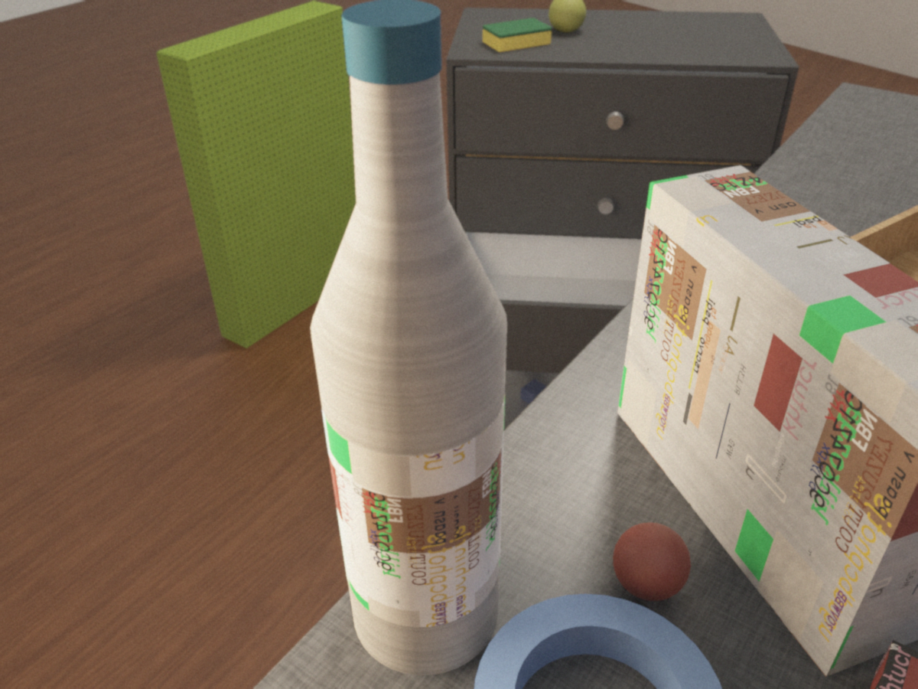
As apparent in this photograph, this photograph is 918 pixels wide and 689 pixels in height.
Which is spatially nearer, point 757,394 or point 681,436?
point 757,394

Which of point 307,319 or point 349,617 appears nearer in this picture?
point 349,617

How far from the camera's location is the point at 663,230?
0.45 meters

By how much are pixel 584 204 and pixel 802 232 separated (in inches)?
41.29

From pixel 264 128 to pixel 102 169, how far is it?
1308 millimetres

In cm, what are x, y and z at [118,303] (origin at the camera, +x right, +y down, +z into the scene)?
(-89.6, -10.8, 214.8)

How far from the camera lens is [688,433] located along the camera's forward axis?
0.47 meters

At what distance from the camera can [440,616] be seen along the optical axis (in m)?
0.37

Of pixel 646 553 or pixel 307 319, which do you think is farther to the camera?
pixel 307 319

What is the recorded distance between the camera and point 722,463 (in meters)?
0.44

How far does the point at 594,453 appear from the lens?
1.707ft

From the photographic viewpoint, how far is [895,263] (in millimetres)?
693

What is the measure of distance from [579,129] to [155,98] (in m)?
2.55

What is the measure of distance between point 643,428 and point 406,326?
27.9 centimetres

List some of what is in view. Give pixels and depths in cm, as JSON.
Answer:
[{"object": "ball", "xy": [652, 561], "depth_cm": 40.9}]

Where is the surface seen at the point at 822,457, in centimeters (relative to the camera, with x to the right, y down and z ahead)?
(16.2, 5.0, 36.3)

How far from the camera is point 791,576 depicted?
1.327ft

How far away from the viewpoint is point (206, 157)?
1683 millimetres
